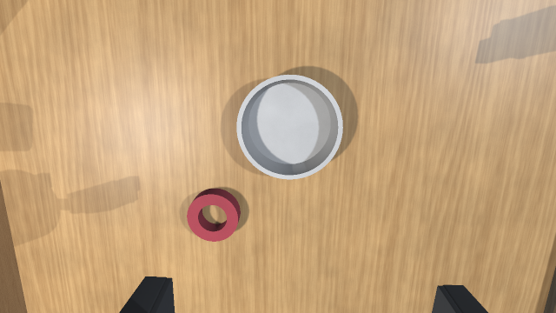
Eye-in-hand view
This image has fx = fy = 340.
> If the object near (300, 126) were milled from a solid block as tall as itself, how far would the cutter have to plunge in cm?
2.5
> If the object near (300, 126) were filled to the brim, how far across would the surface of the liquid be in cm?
9.5
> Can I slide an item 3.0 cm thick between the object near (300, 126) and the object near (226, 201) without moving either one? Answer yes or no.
yes
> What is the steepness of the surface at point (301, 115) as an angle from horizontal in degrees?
0
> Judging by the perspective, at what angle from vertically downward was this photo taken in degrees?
15
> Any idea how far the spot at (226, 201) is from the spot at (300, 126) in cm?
11.3
